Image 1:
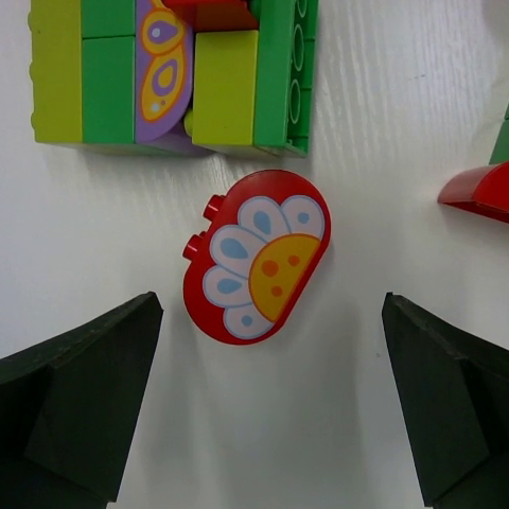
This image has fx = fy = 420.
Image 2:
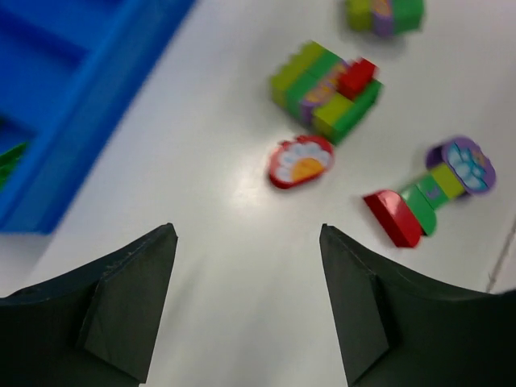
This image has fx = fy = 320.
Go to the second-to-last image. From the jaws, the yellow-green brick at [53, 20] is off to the left as seen in the photo.
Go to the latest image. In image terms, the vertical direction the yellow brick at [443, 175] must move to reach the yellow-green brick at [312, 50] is up.
